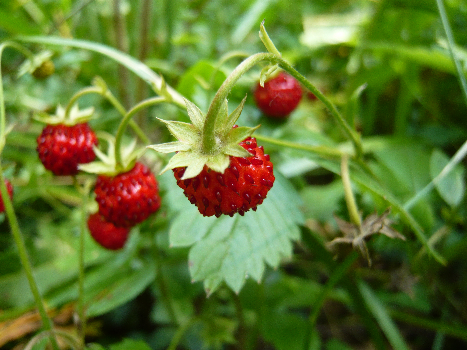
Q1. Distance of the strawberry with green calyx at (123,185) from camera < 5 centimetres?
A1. No.

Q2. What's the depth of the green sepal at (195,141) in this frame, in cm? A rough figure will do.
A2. 6 centimetres, roughly.

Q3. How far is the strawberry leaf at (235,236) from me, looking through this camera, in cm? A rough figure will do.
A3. The depth is 8 centimetres.

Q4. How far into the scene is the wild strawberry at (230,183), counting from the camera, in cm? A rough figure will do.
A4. Maybe 6 centimetres.

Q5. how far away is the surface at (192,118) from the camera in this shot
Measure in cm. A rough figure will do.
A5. Depth: 6 centimetres.

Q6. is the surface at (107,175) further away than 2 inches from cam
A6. Yes.

